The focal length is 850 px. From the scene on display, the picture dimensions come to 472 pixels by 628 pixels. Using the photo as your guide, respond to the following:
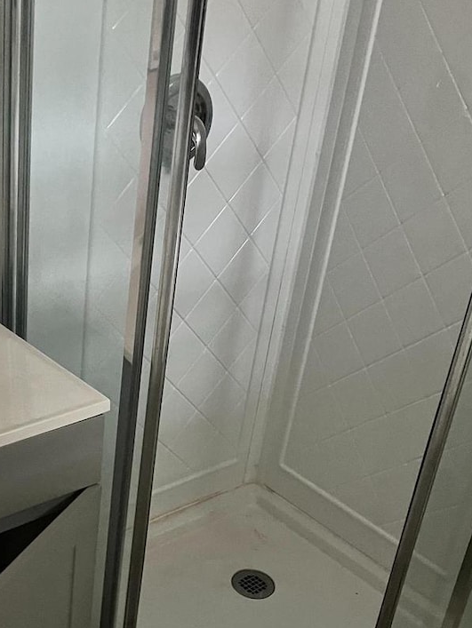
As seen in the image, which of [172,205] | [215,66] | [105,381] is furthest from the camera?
[215,66]

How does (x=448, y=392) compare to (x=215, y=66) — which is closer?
(x=448, y=392)

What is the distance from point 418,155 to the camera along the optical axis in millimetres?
2014

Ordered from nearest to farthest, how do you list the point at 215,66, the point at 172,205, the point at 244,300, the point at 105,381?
the point at 172,205 < the point at 105,381 < the point at 215,66 < the point at 244,300

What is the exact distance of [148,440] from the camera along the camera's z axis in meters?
1.42

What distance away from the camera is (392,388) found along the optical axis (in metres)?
2.16

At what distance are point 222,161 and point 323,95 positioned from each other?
322 millimetres

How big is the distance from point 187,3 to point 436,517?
2.89ft

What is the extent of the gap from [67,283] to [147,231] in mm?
348

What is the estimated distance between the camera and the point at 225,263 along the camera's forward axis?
2.09m

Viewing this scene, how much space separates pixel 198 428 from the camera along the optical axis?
223cm

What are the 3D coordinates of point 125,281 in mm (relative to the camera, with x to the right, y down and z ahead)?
(-184, -54, 1417)

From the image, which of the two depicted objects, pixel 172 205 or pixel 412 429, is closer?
pixel 172 205

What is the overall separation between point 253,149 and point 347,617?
3.77ft

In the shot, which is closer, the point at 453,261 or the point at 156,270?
the point at 156,270

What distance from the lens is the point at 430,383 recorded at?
2086mm

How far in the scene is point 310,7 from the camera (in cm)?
199

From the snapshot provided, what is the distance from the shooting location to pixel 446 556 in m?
1.52

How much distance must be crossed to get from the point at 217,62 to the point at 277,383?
0.89 m

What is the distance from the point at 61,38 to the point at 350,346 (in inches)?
43.4

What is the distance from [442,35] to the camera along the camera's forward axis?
193 centimetres

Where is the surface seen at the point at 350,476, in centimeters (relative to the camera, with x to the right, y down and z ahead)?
(31, 44, 228)

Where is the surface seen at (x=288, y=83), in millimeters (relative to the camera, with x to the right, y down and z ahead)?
(114, -512, 2021)
